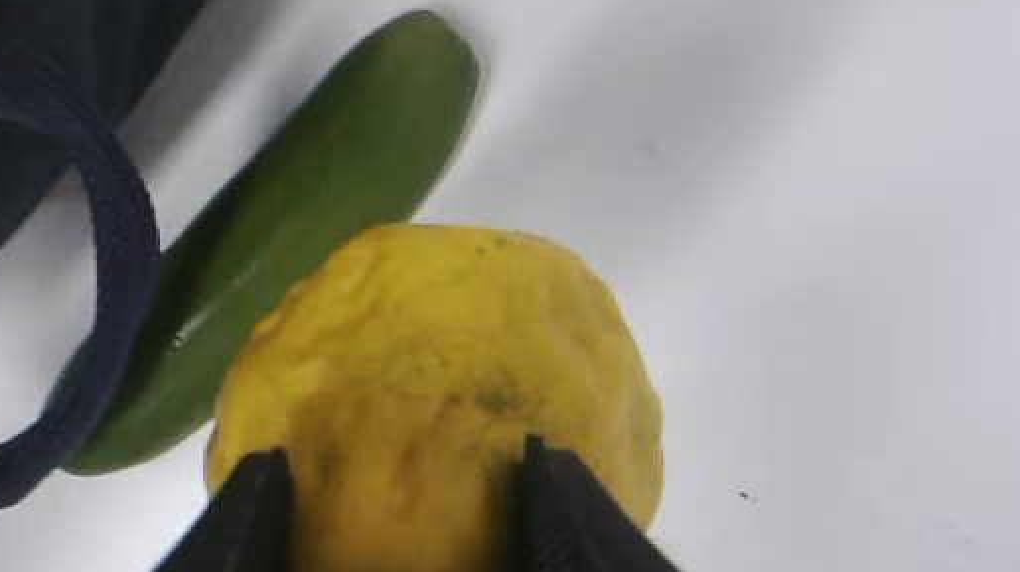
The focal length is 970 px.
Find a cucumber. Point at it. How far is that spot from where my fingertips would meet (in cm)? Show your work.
Where the fingertips would meet: at (407, 521), depth ~ 12.1 cm
Cucumber: at (365, 146), depth ~ 27.0 cm
Ahead = object depth - fingertip depth = 27.0 - 12.1 = 14.9 cm
Right of the fingertips ~ -1.3 cm
Down from the fingertips ~ -7.4 cm
Straight-line distance = sqrt(ahead**2 + right**2 + down**2) = sqrt(14.9**2 + (-1.3)**2 + (-7.4)**2) = 16.7 cm
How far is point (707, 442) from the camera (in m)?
0.316
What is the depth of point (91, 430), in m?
0.263
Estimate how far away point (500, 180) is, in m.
0.316
